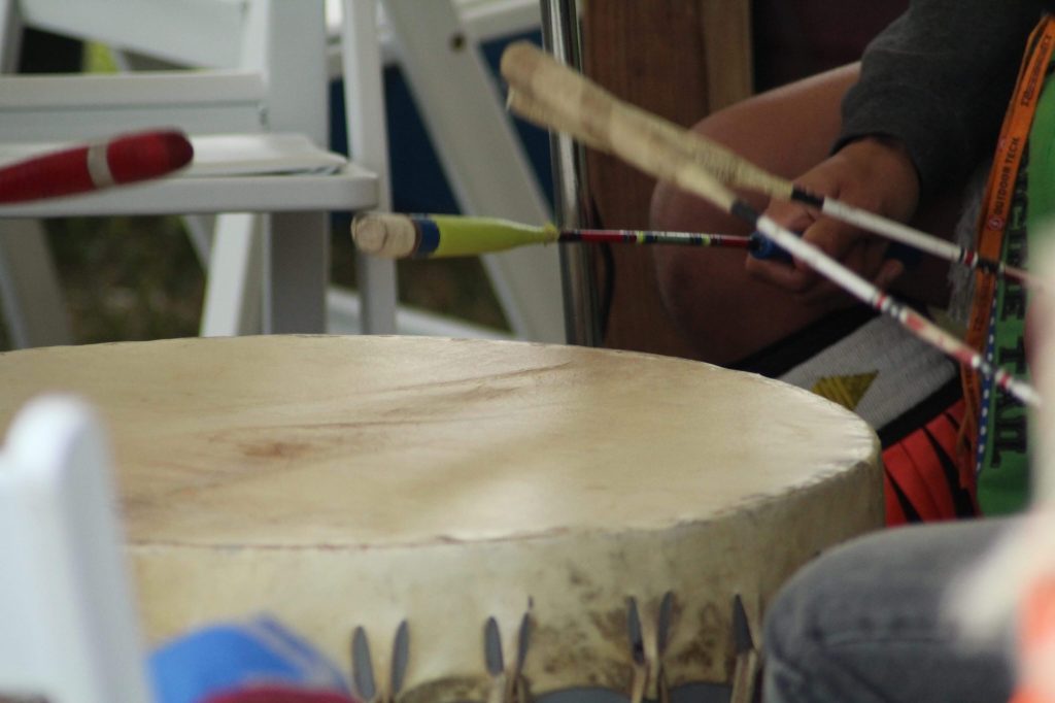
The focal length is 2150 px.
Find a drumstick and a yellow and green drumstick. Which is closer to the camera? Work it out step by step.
Drumstick: at (695, 177), depth ~ 159.9 cm
Yellow and green drumstick: at (500, 234), depth ~ 185.3 cm
Comparison: 159.9 < 185.3
Answer: drumstick
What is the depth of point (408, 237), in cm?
171.0
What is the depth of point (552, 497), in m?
1.45
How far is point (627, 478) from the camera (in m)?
1.48
